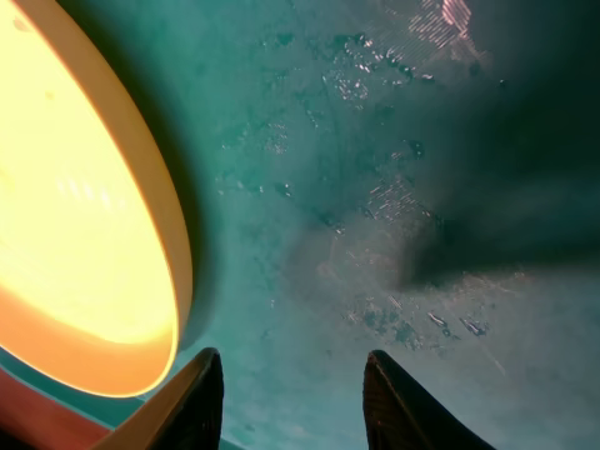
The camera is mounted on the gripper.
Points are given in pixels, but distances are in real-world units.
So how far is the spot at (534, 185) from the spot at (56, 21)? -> Just about 115 mm.
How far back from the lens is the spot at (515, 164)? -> Its depth is about 83 mm.
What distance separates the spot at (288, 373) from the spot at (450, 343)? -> 64 mm
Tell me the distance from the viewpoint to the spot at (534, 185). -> I'd say 84 mm.
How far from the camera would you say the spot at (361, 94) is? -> About 88 mm from the camera.
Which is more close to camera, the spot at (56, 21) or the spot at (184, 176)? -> It looks like the spot at (56, 21) is nearer.
